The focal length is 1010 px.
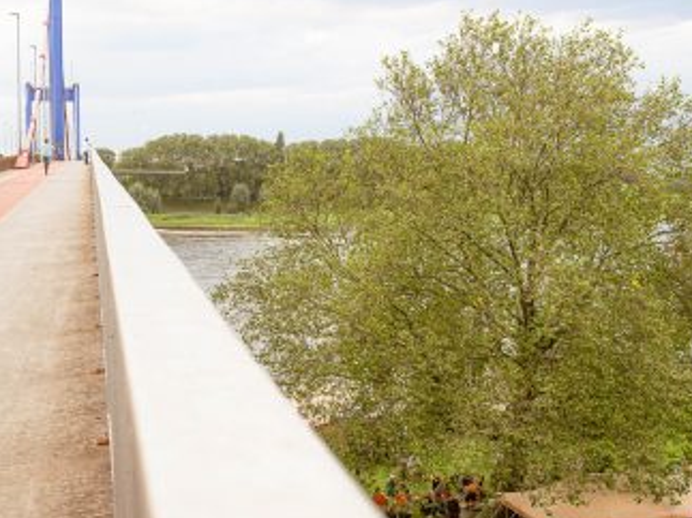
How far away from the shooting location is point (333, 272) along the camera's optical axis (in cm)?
2955

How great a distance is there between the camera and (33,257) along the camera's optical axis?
11968 mm

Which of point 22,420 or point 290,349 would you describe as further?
point 290,349

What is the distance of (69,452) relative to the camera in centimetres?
403

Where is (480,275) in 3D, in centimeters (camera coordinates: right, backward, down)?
(338, -2520, 40)

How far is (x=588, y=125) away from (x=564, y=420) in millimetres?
7715

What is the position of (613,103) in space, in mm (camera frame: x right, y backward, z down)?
(7061, -26427, -4094)

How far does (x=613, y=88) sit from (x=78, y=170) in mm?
33211

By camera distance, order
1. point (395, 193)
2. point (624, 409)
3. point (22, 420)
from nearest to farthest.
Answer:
point (22, 420) → point (624, 409) → point (395, 193)

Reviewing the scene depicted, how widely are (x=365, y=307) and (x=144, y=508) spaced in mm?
23987

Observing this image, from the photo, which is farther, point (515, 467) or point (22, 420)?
point (515, 467)

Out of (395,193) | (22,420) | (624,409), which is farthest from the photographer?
(395,193)

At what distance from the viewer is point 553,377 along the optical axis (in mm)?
22386

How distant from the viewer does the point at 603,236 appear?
2435 cm

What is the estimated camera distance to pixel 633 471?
21.4 meters

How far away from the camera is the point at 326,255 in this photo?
30.4 meters

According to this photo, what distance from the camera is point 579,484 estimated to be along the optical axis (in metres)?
20.8

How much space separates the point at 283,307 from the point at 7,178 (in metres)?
22.6

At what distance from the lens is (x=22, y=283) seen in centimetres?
960

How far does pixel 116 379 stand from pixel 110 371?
2.74 ft

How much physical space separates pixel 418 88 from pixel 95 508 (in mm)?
26331

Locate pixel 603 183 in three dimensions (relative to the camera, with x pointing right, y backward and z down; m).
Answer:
(6.39, -24.92, -1.89)
